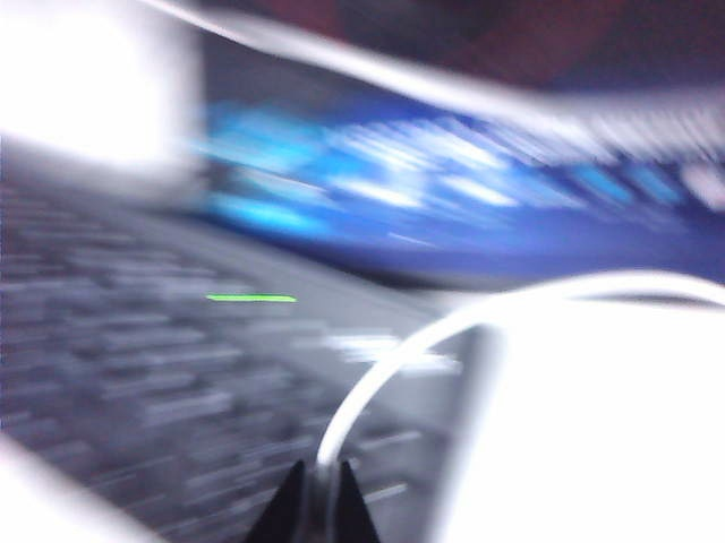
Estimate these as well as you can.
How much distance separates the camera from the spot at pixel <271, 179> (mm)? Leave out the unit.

203

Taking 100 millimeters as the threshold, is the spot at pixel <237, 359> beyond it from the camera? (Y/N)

Y

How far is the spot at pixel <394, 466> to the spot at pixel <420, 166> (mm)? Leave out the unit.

102

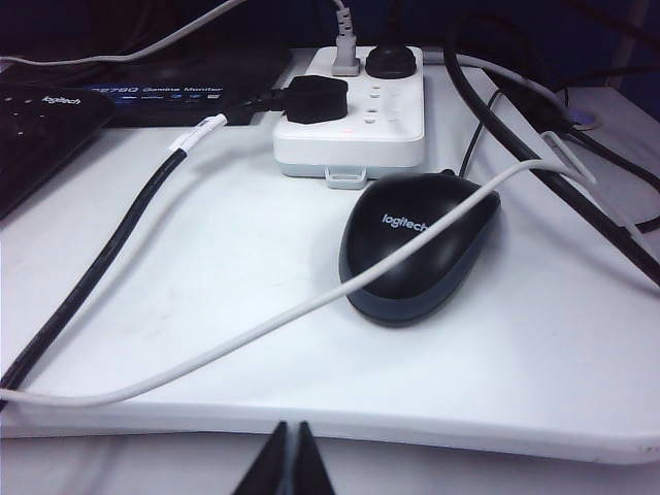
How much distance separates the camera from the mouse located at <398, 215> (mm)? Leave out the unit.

194

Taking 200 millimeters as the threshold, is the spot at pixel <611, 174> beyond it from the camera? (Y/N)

Y

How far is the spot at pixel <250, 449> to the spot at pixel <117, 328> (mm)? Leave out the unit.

73

